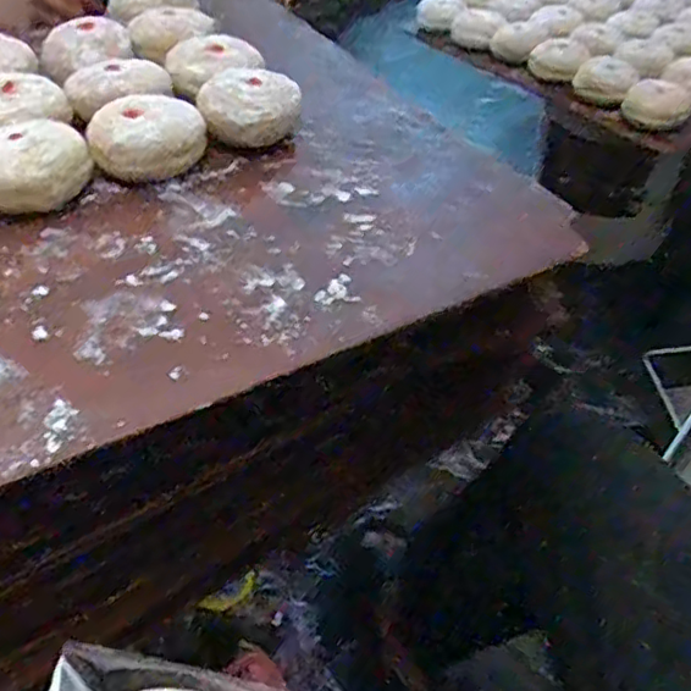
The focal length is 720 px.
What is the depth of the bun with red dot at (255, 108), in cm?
60.3
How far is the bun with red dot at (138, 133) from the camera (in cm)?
56.8
